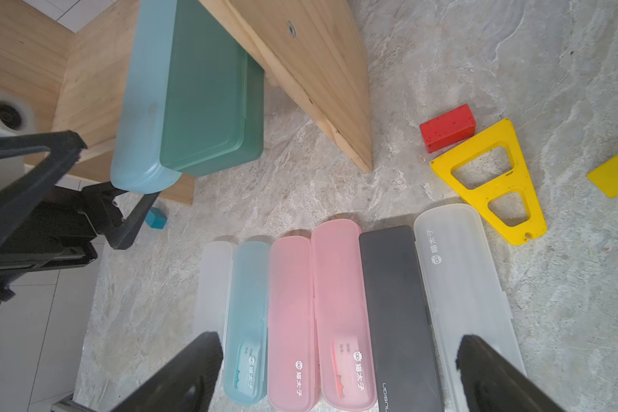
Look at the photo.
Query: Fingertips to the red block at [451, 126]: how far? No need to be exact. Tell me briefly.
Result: 11 inches from the fingertips.
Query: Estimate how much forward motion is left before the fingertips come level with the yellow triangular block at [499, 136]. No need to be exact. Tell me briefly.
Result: I'd say 9 inches.
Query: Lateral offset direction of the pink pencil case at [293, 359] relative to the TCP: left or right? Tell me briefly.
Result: My answer: left.
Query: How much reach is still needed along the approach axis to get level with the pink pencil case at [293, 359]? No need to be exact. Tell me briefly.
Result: Approximately 6 inches.
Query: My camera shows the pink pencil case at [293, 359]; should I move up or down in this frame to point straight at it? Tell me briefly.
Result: That's a move down.
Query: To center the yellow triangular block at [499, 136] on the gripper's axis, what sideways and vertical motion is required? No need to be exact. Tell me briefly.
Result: 7 inches right and 1 inch up, roughly.
